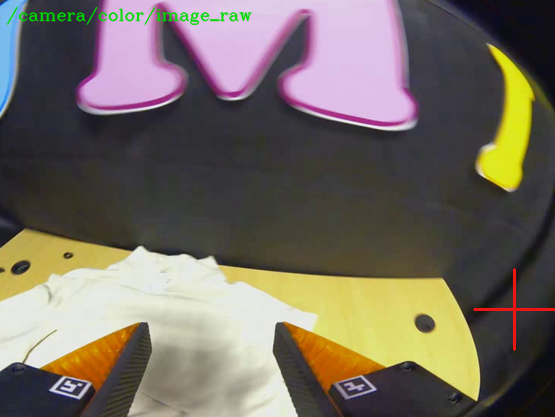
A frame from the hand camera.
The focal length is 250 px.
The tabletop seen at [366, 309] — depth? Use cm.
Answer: ~41.3 cm
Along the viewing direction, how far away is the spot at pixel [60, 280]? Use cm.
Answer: ~30.9 cm
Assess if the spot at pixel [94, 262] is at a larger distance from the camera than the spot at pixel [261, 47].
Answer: yep
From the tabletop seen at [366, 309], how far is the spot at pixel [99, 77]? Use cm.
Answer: ~58.1 cm
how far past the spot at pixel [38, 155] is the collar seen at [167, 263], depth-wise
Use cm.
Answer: ~17.2 cm
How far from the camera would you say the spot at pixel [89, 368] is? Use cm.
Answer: ~6.1 cm
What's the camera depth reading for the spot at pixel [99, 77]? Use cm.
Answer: ~19.4 cm
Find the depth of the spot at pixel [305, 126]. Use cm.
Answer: ~27.0 cm
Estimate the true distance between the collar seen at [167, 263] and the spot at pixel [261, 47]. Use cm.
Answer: ~43.0 cm
